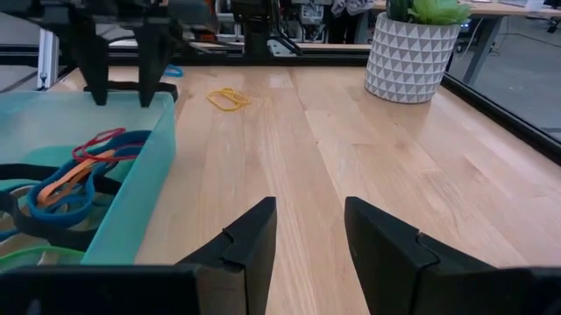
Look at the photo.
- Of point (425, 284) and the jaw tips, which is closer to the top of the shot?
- The jaw tips
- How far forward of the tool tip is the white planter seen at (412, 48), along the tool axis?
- 36.9 cm
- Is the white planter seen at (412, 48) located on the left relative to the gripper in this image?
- No
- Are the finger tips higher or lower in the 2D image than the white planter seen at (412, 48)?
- Lower
